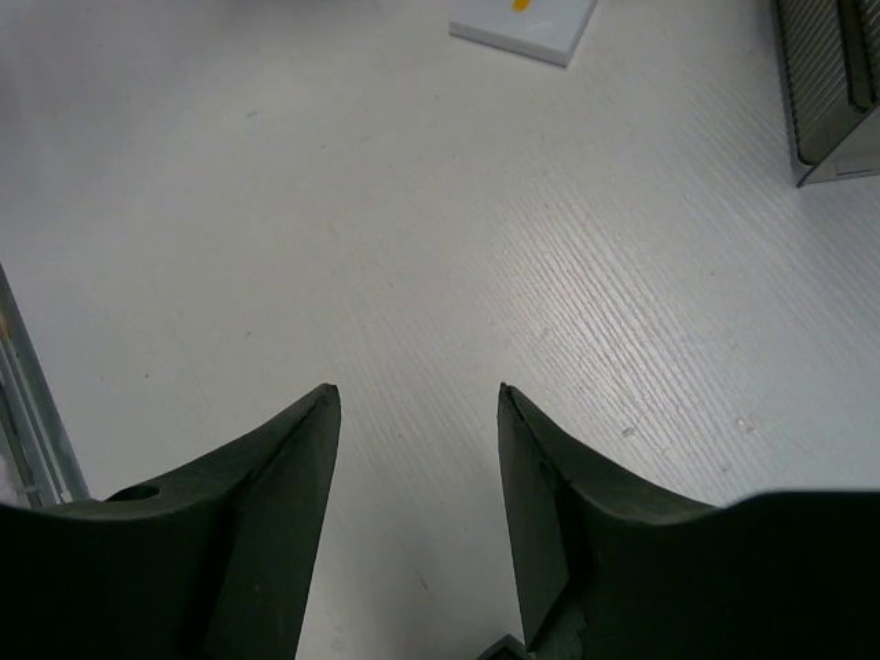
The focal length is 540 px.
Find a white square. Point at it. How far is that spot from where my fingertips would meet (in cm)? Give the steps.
Where the fingertips would meet: at (417, 398), depth ≈ 14.9 cm
White square: at (528, 28), depth ≈ 30.7 cm
Forward = object depth - fingertip depth = 30.7 - 14.9 = 15.8 cm
Right of the fingertips ≈ 5.7 cm
Down from the fingertips ≈ -19.5 cm
Distance = √(forward² + right² + down²) = √(15.8² + 5.7² + (-19.5)²) = 25.7 cm
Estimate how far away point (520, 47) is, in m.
0.311
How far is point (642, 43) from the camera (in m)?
0.301
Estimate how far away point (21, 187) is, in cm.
37.3
